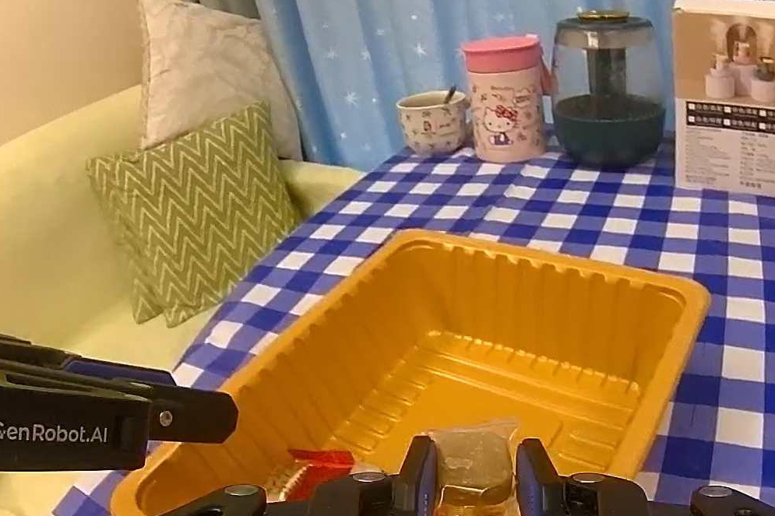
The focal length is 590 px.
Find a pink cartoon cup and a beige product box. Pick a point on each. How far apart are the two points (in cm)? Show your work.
Pink cartoon cup: pixel (505, 67), depth: about 61.4 cm
Beige product box: pixel (739, 53), depth: about 46.2 cm
Difference in the image plane: about 21.3 cm
Depth difference = 61.4 - 46.2 = 15.2 cm
Straight-line distance = sqrt(difference in the image plane^2 + depth difference^2) = sqrt(21.3^2 + 15.2^2) = 26.2 cm
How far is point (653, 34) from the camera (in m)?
0.554
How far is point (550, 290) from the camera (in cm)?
36.0
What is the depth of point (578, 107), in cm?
60.1
